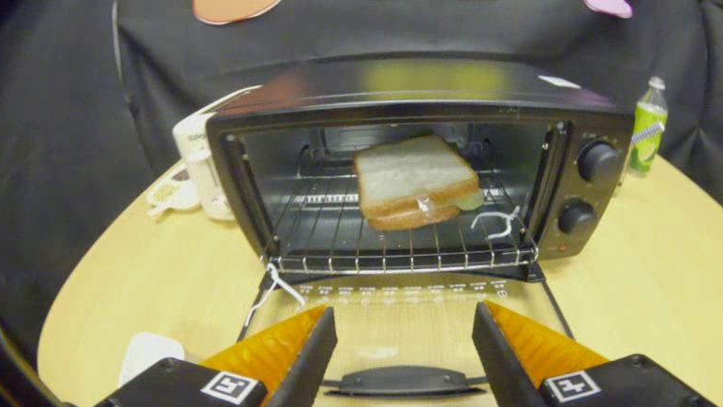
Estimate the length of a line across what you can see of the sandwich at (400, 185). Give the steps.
True size ≈ 10.6 cm
Edge pixels: (359, 195), (473, 170)
Apparent size = √((473 - 359)² + (195 - 170)²) = 117 px
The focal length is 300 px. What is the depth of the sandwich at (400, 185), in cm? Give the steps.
Depth = focal length × true size / apparent size = 300 × 10.6 / 117 = 27.2 cm
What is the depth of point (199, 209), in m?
0.395
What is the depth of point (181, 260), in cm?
29.9
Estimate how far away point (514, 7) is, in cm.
56.7
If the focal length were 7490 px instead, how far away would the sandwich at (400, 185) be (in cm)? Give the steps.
Depth = focal length × true size / apparent size = 7490 × 10.6 / 117 = 678.6 cm
